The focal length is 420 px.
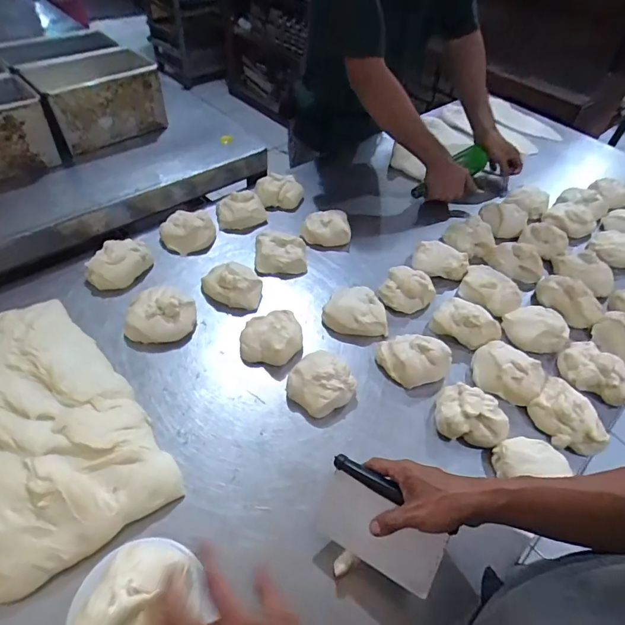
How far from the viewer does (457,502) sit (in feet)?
1.451

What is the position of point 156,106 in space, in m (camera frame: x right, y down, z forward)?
(-0.389, -0.515, 1.043)

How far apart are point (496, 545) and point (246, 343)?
0.460 metres

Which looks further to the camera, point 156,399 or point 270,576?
point 156,399

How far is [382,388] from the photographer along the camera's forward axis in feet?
2.264

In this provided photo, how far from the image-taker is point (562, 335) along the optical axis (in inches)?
29.76

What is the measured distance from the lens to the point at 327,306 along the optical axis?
0.758 meters

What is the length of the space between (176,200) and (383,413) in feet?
2.308

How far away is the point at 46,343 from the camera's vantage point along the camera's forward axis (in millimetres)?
635

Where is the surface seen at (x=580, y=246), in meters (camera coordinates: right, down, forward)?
(0.632, -0.156, 0.984)

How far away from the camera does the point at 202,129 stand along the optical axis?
113.5 cm

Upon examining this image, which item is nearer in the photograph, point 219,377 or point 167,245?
point 219,377

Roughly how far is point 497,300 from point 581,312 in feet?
0.559

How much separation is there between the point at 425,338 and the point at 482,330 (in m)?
0.124

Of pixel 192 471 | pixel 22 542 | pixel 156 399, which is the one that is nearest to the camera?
pixel 22 542

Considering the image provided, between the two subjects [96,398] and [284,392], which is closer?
[96,398]

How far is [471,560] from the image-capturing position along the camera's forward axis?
53.5 centimetres

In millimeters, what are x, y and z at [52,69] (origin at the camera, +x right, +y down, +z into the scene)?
(-664, -622, 1067)

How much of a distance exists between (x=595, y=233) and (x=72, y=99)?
4.078 ft

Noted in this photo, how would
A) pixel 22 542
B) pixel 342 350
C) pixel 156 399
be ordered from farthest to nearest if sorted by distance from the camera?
pixel 342 350
pixel 156 399
pixel 22 542

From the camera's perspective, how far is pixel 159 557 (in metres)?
0.439

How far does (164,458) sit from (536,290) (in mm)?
768

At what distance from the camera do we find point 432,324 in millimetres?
789
